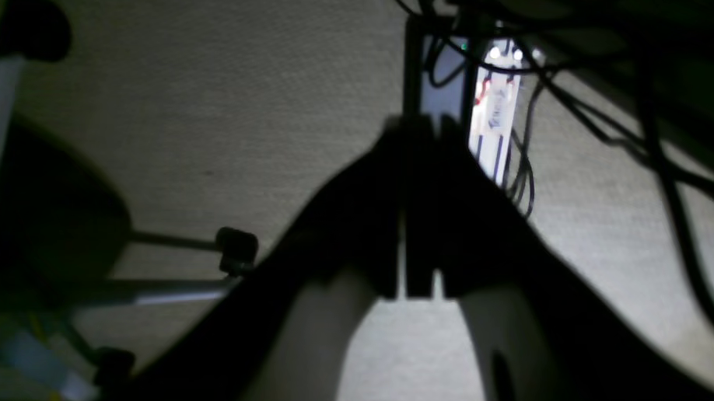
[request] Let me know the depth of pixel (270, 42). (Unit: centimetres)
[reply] Approx. 60.6 centimetres.
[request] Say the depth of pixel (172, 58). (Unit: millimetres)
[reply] Approx. 632 millimetres.
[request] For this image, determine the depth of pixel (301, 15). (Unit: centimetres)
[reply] Approx. 58.2 centimetres.
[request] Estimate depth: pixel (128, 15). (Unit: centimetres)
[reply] Approx. 60.7 centimetres.
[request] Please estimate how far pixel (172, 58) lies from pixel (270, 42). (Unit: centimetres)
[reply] Approx. 14.1 centimetres.
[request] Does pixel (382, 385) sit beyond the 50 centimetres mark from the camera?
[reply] Yes.
